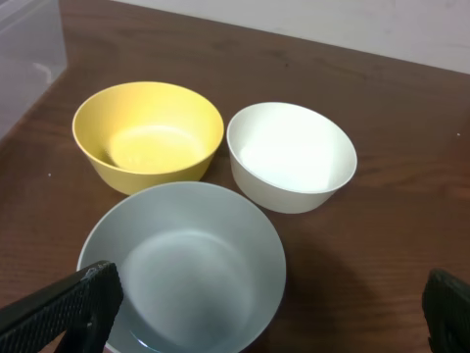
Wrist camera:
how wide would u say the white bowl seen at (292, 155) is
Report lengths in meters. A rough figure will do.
I'd estimate 0.12 meters.
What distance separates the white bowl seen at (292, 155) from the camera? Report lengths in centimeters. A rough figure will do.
About 34 centimeters.
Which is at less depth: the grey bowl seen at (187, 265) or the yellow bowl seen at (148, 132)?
Going with the grey bowl.
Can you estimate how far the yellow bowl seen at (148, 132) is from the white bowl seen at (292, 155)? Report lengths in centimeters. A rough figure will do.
15 centimeters
